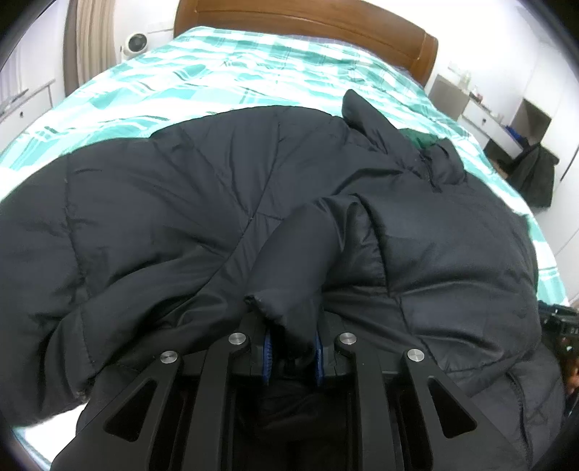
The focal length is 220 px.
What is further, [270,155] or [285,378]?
[270,155]

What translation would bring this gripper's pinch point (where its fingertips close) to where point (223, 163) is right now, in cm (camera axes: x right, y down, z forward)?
(-4.5, -8.7, 1.8)

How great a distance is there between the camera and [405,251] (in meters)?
0.12

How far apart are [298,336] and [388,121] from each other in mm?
239

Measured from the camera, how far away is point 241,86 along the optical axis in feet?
1.12

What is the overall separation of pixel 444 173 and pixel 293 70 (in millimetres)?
709

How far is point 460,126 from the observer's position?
2.158ft

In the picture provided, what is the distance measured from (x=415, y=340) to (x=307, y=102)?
0.40 meters

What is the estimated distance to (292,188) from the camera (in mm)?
150

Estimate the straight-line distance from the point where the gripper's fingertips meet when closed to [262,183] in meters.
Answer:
0.07

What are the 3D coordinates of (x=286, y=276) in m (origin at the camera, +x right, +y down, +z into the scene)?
(0.000, 0.017, 0.096)

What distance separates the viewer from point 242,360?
69 mm

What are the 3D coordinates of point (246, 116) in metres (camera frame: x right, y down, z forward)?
(-0.036, -0.109, 0.179)

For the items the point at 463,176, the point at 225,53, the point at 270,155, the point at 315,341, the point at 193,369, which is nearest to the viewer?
the point at 193,369

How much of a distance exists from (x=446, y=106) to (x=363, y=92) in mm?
1229

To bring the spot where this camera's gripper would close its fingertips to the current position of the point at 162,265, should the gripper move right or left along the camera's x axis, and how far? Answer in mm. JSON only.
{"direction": "left", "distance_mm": 63}

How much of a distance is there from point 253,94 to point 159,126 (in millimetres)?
195

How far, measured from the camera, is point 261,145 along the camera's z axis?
0.535 feet

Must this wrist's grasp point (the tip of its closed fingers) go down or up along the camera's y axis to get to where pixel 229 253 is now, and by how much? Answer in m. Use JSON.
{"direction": "up", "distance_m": 0.025}

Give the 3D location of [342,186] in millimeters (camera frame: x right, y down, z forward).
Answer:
(42, -38, 160)

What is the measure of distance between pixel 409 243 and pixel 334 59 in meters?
1.16

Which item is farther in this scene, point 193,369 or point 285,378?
point 285,378

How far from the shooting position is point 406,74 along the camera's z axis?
1.04m

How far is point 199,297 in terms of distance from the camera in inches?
3.98

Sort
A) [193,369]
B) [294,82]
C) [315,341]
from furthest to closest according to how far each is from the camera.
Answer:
[294,82] → [315,341] → [193,369]

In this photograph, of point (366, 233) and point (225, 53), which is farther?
point (225, 53)

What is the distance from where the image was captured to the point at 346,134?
198mm
